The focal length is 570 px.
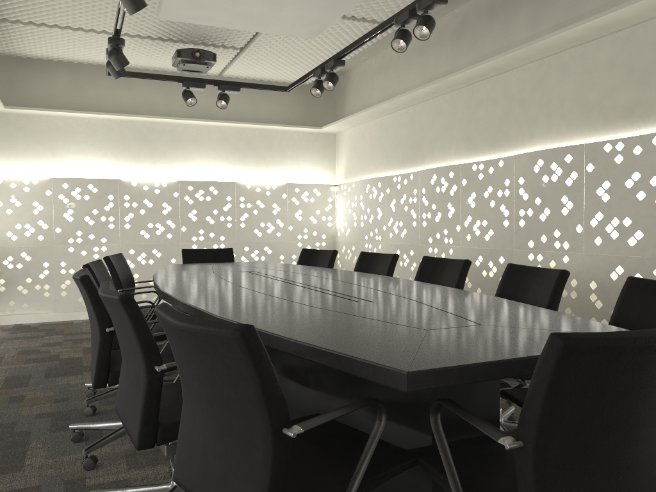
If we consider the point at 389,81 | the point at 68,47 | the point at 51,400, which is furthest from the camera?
the point at 389,81

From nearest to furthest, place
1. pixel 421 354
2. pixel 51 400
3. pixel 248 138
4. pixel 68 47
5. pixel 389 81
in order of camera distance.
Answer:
pixel 421 354
pixel 51 400
pixel 68 47
pixel 389 81
pixel 248 138

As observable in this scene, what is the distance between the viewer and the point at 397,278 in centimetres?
295

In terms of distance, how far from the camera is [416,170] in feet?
17.0

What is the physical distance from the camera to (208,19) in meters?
3.35

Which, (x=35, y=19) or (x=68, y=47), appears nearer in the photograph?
(x=35, y=19)

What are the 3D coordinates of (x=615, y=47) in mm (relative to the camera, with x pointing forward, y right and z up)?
(3234, 1639, 1132)

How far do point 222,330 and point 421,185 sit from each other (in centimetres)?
408

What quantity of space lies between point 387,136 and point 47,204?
11.0 ft

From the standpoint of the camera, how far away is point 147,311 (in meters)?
3.68

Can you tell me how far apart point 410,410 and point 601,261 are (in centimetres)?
222

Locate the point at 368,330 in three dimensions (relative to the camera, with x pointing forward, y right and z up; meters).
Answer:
(1.53, 0.11, -0.23)

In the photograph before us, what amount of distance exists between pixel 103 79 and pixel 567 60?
4378mm

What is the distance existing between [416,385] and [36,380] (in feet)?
10.3

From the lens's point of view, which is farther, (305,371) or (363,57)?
(363,57)

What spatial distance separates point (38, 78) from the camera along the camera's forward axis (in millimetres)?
5495

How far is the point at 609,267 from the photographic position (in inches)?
126

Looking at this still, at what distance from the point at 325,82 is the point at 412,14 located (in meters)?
1.08

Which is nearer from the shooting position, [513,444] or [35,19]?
[513,444]

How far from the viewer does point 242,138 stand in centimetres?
632

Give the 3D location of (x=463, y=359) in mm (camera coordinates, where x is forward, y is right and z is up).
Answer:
(1195, 285, -238)

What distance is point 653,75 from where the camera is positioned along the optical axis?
3.03 meters

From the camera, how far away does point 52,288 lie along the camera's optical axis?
18.0ft
